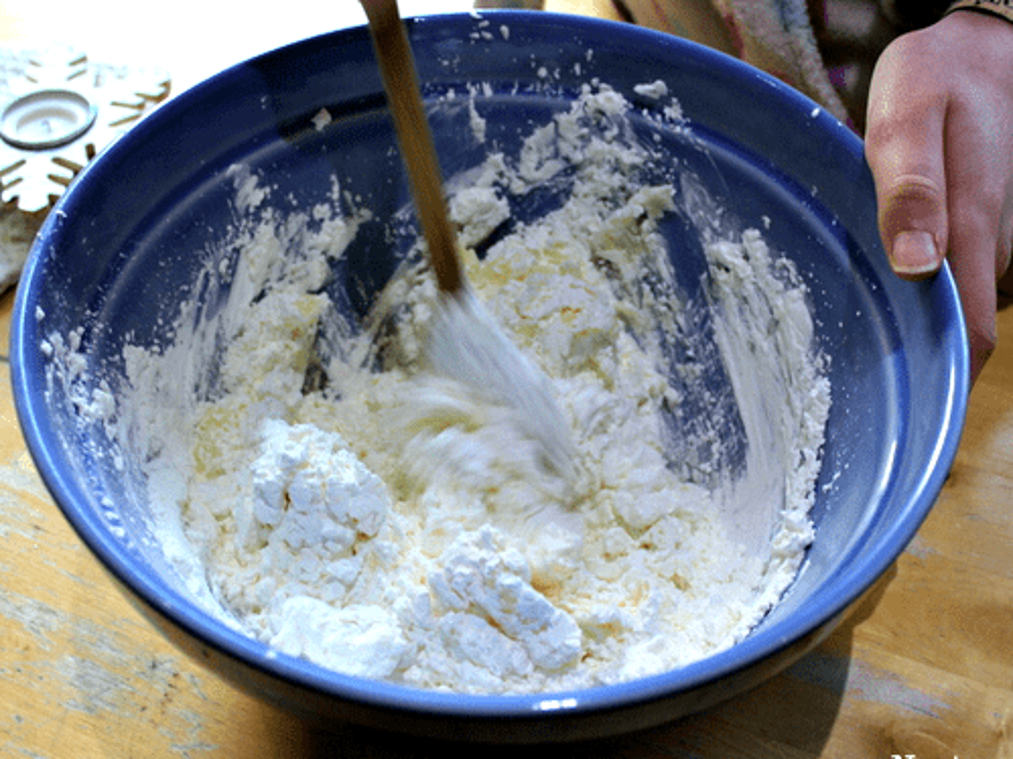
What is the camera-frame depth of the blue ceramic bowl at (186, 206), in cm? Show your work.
Opposite edges: (10, 373), (966, 373)
Actual size across the view ~ 33.9 cm
Size in the image = 966 - 10 = 956 px
Focal length ~ 1880 px
Distance = focal length * actual size / size in the image = 1880 * 33.9 / 956 = 66.7 cm
